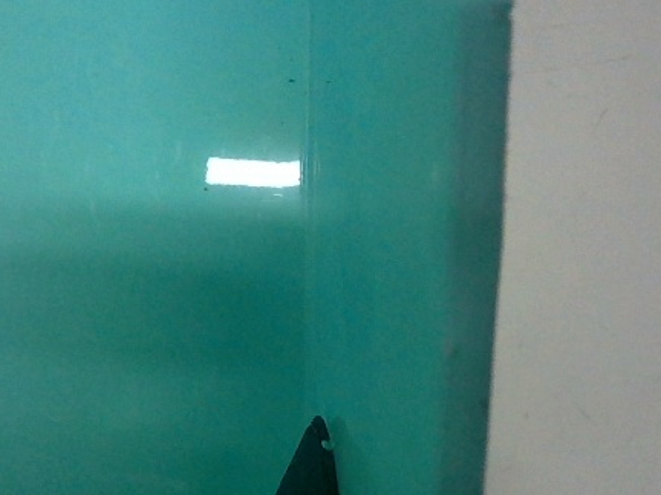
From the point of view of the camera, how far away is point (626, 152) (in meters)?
0.14

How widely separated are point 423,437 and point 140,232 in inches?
3.73

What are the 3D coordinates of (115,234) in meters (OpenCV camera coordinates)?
(-0.049, -0.003, 0.136)

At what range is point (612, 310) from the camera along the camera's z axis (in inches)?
5.56

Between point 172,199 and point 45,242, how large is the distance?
0.03 m

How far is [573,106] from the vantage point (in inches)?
5.52

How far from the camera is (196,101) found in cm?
12.5

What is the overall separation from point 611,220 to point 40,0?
0.423 ft

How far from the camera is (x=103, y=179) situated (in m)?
0.14

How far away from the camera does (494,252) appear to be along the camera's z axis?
0.364ft

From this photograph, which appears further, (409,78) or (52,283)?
(52,283)

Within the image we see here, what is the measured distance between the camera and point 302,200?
0.13 meters

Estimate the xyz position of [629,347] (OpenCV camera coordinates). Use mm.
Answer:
(67, 23, 142)

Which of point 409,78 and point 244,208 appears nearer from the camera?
point 409,78

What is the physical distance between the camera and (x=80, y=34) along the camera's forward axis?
12.4 centimetres

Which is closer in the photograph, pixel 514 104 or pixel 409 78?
pixel 409 78

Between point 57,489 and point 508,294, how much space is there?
0.377 feet

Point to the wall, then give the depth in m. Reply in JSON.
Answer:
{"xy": [406, 310], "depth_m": 0.067}
